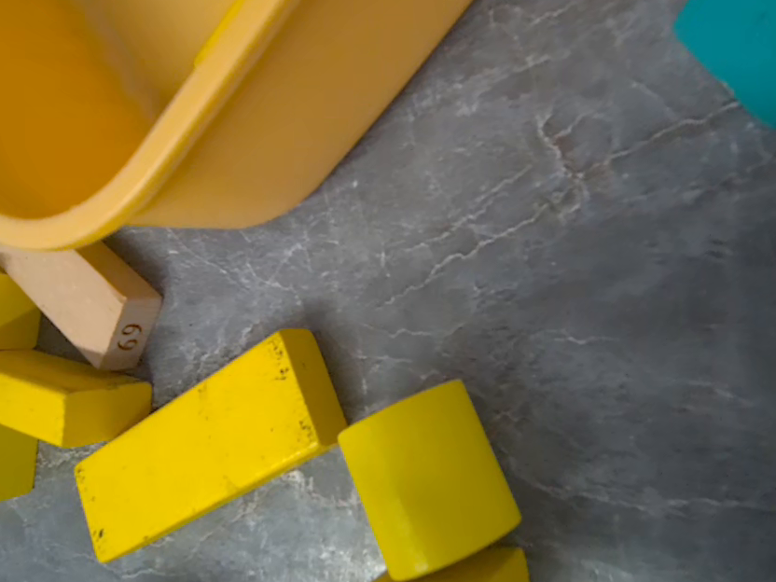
the yellow block @ [256, 422] aperture needed	1.2 inches
the yellow block @ [256, 422] z-depth	6.3 inches
camera-to-plain tan wooden block @ [94, 298] distance	7.5 inches
